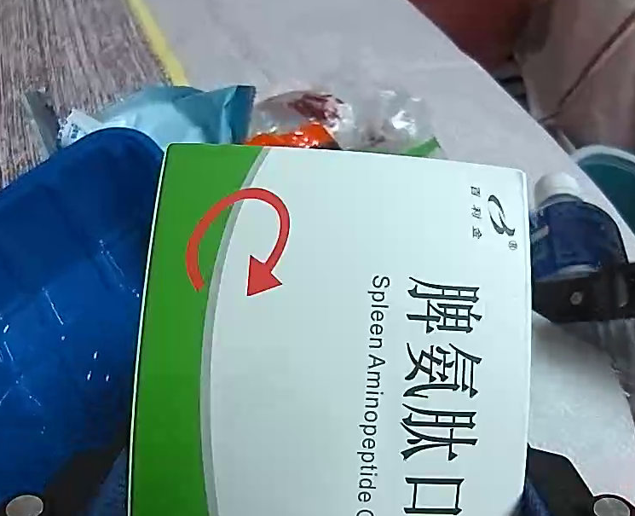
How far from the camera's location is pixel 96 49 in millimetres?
341

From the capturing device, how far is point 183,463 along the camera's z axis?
0.265 ft

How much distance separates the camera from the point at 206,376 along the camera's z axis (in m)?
0.084

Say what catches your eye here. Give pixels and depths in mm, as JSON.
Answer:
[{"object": "blue tray", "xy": [32, 309], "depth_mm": 218}, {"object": "bottle", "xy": [569, 232], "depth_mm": 246}, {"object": "green-and-white medicine box", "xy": [331, 445], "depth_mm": 81}]

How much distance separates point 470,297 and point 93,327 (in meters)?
0.186

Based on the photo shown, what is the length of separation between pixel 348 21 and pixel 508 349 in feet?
1.295

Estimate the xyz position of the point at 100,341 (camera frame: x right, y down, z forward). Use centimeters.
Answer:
(-9.7, 3.7, 21.7)

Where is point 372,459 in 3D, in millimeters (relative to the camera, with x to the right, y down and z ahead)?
(9, 32, 80)

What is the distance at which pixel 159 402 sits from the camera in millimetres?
83

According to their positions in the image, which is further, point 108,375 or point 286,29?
point 286,29

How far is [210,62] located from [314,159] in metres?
0.287

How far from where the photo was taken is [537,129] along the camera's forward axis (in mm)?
380

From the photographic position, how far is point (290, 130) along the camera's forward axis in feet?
0.889

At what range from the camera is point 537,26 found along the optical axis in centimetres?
67.5

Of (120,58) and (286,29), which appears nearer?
(120,58)

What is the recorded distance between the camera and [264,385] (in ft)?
0.275

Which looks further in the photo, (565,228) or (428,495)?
(565,228)

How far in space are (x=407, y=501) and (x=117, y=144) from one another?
17.9 cm
